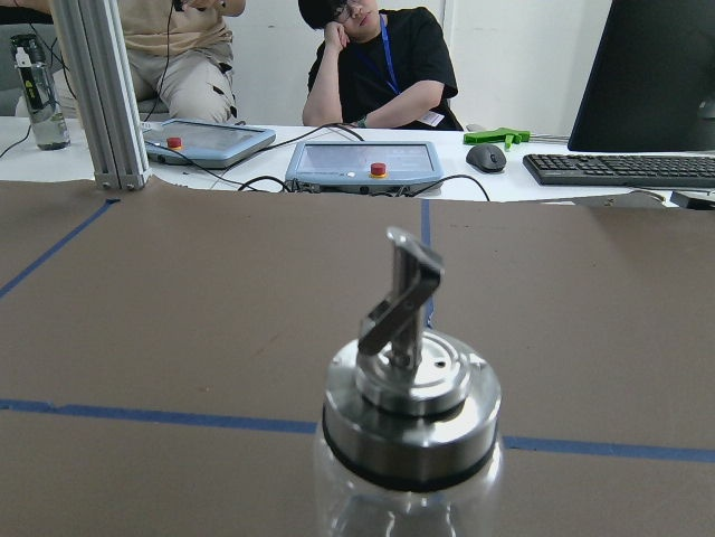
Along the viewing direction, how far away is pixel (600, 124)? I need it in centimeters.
Maybe 72.9 cm.
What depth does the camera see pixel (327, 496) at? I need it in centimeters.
It's about 18.2 cm away.
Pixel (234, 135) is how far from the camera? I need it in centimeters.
Roughly 115.5 cm from the viewpoint.
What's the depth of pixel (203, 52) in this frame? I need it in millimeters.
Around 1604 mm.
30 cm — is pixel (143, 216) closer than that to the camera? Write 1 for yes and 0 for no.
0
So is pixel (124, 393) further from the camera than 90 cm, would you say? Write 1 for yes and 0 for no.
0
